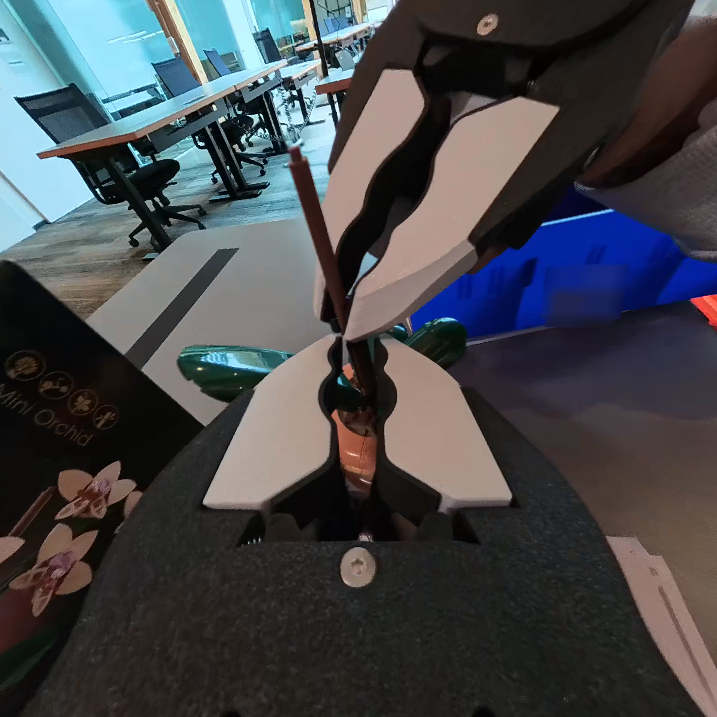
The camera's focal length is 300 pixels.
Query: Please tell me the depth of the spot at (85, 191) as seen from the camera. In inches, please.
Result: The spot at (85, 191) is at a depth of 158.7 in.
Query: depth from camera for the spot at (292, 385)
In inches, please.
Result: Measured from the camera, the spot at (292, 385) is 3.8 in away.
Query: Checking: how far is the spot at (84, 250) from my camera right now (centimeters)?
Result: The spot at (84, 250) has a depth from the camera of 280.7 cm.
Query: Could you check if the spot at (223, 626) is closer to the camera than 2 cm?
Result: No.
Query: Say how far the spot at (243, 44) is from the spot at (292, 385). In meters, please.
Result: The distance from the spot at (243, 44) to the spot at (292, 385) is 6.778 m.
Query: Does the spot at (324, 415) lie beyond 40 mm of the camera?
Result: Yes.
